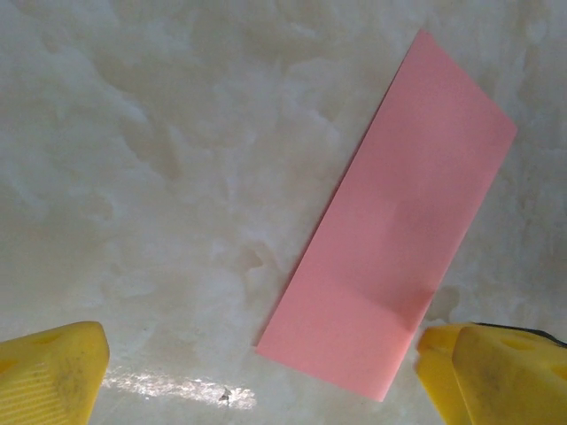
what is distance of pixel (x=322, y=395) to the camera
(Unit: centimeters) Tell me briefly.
I'd estimate 19.6 cm.

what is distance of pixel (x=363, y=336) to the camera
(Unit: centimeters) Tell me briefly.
I'd estimate 20.5 cm.

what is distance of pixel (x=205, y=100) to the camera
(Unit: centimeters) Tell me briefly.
I'd estimate 14.3 cm.

